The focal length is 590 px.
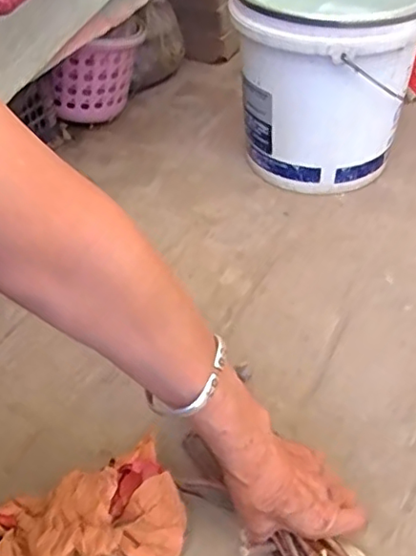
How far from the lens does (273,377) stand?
64.3cm

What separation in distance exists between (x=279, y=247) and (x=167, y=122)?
1.251ft

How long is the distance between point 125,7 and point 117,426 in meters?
0.531

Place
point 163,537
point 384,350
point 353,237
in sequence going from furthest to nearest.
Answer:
point 353,237 > point 384,350 > point 163,537

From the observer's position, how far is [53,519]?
46.6cm

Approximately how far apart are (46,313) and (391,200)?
67.3cm

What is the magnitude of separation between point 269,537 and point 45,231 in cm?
31.9

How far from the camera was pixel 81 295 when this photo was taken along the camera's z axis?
0.311 m

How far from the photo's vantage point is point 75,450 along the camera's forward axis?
1.943 ft

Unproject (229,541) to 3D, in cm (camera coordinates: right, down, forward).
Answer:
(2.0, 23.6, 52.5)

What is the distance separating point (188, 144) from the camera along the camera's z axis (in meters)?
0.991

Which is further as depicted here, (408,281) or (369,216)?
(369,216)

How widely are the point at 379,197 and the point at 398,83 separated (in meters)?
0.176

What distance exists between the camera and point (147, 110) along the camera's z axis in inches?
41.98

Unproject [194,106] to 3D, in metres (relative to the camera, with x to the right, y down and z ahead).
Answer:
(-0.023, -0.298, 1.041)

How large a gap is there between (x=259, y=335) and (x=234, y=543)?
0.233 m

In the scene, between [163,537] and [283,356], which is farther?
[283,356]

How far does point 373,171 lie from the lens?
88.1cm

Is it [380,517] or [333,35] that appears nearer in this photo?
[380,517]

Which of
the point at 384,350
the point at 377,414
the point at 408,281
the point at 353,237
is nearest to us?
the point at 377,414

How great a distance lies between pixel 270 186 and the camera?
89.9 cm

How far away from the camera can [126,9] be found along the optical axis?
0.780 metres

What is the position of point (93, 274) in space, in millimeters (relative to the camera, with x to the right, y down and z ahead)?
(-58, -2, 303)
